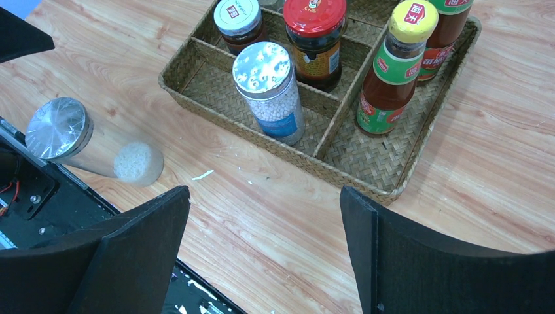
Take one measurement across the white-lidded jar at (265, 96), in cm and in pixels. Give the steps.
Actual size: about 5.3 cm
Endpoints: (247, 102), (297, 86)
Size in the image = sqrt((297 - 247)^2 + (102 - 86)^2) = 52 px
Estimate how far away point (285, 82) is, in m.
0.259
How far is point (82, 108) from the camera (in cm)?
28.5
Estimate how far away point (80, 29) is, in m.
0.548
